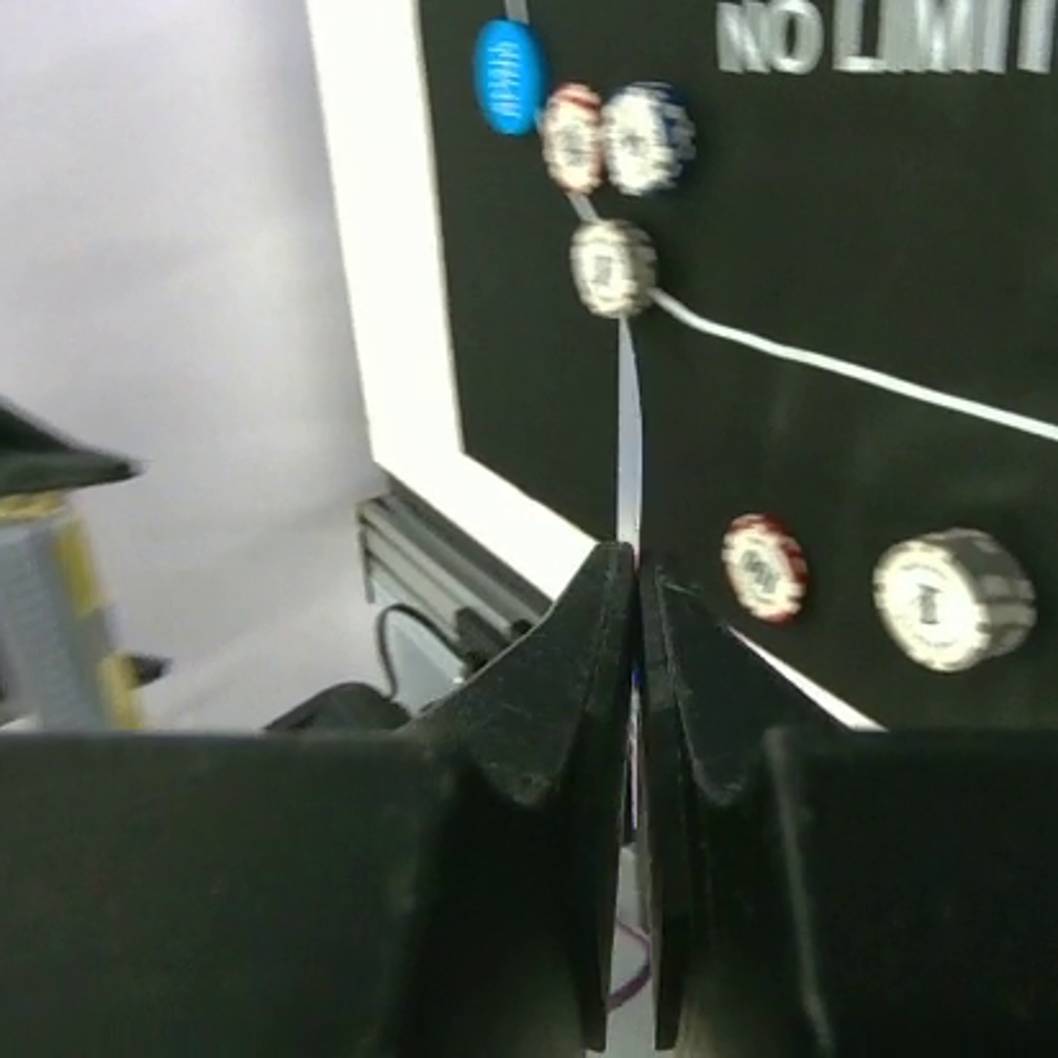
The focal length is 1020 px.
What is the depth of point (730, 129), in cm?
35.6
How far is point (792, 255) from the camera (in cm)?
34.5
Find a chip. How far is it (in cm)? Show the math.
Position in the image: (951, 594)
Opposite edges: (886, 624), (1020, 571)
Apparent span = sqrt((1020 - 886)^2 + (624 - 571)^2) = 144 px
True span ≈ 4.3 cm
Distance from the camera = focal length * true span / apparent span = 1020 * 4.3 / 144 = 30.5 cm
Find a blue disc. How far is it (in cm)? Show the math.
Position in the image: (512, 70)
Opposite edges: (511, 21), (511, 134)
Apparent span = 134 - 21 = 113 px
True span ≈ 4.9 cm
Distance from the camera = focal length * true span / apparent span = 1020 * 4.9 / 113 = 44.2 cm
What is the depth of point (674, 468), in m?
0.439
